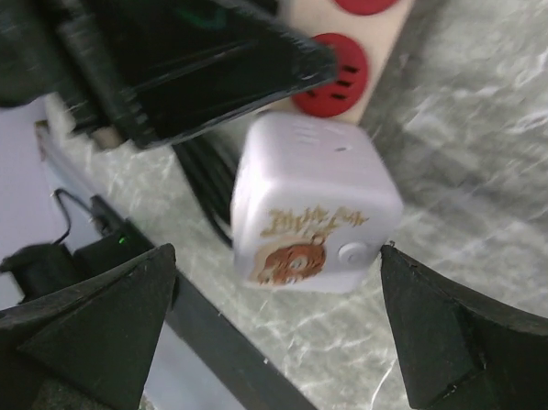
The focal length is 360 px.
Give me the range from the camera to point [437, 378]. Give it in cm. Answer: Around 8.9 cm.
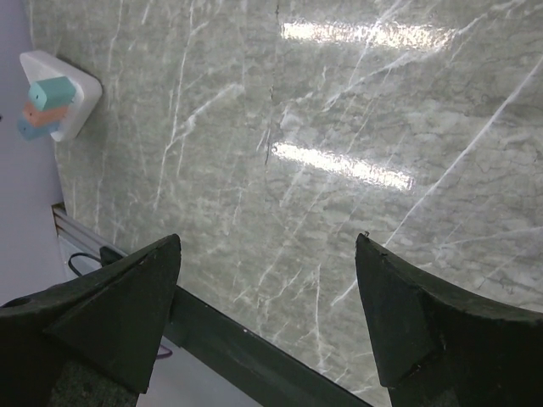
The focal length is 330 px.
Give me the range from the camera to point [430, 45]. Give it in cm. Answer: Around 23.3 cm.
